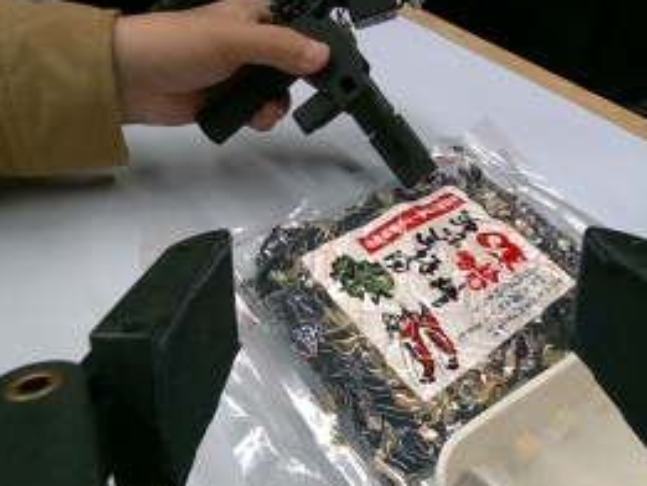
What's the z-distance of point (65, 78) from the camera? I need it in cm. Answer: roughly 31.4cm
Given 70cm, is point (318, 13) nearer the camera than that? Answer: yes
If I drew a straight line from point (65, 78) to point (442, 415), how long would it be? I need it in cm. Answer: roughly 27.4cm
